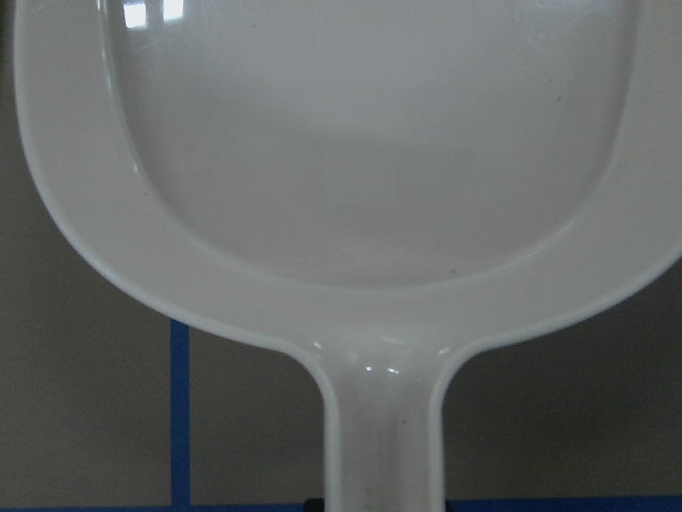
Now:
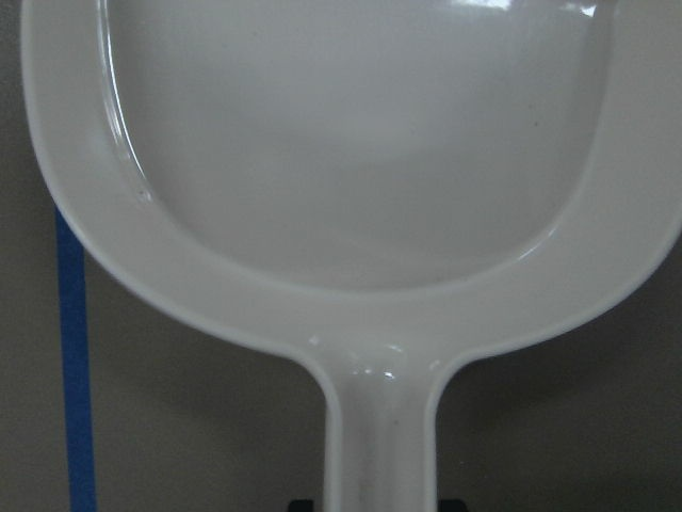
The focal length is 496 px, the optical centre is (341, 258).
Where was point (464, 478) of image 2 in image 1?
[470, 440]
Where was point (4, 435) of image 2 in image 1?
[125, 391]
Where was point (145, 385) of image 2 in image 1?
[229, 358]
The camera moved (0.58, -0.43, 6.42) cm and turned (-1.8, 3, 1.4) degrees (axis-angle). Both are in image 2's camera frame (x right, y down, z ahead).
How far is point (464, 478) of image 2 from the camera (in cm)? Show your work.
In image 1: (470, 440)
Lens distortion: small
Corrected for the turn = (470, 440) rotated by (1.8, -3, -1.4) degrees = (445, 418)
Parallax in y = 418 − 478 = -60 px
Pixels from centre = 418 − 258 = 160 px
Depth = (focal length × move down − pixels from centre × move ahead) ÷ parallax = (496 × (-0.43) − 160 × 6.42) ÷ (-60) = (-213.28 − 1027.2) ÷ (-60) = -1240.48 ÷ (-60) = 20.7 cm
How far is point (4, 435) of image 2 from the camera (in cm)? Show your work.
In image 1: (125, 391)
Lens distortion: small
Corrected for the turn = (125, 391) rotated by (1.8, -3, -1.4) degrees = (99, 383)
Parallax in x = 99 − 4 = 95 px
Pixels from centre = 99 − 341 = -242 px
Depth = (focal length × move right − pixels from centre × move ahead) ÷ parallax = (496 × 0.58 − (-242) × 6.42) ÷ 95 = (287.68 − (-1553.64)) ÷ 95 = 1841.32 ÷ 95 = 19.4 cm
